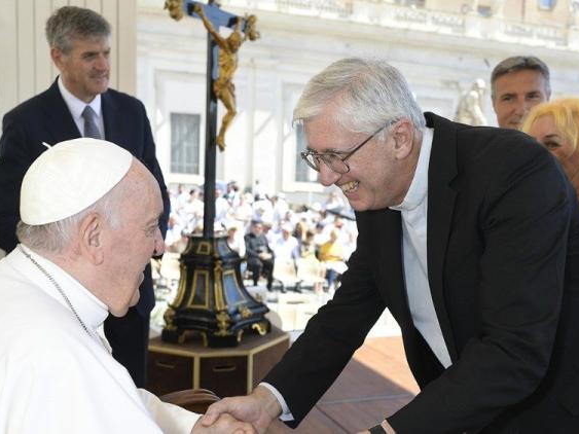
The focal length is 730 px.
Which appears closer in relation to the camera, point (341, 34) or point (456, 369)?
point (456, 369)

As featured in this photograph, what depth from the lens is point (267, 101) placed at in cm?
2403

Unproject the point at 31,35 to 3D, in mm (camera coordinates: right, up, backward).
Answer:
(-1487, 1046, -4172)

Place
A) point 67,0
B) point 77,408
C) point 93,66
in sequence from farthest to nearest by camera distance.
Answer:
point 67,0 > point 93,66 > point 77,408

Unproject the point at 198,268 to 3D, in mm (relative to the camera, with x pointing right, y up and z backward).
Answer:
(-541, -311, -4340)

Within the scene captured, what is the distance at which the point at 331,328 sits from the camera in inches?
80.0

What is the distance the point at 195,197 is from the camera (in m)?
18.4

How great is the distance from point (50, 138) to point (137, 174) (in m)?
1.65

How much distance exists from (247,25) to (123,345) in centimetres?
228

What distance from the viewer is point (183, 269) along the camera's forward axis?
440cm

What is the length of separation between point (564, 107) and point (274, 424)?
1.61 m

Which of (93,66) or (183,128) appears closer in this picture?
(93,66)

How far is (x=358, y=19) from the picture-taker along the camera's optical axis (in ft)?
82.0

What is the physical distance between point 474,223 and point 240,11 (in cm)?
2196

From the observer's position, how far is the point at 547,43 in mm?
28799

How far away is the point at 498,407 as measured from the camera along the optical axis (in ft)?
5.02

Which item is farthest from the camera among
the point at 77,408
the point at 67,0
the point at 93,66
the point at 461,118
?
the point at 461,118

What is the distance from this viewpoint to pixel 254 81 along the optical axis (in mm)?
23836

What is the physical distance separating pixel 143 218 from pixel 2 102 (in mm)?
3204

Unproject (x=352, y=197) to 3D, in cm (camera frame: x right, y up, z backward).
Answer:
(14, 4, -166)

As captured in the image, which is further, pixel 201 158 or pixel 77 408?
pixel 201 158

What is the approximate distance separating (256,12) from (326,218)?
7.76 metres

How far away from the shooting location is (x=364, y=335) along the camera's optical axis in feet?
6.78
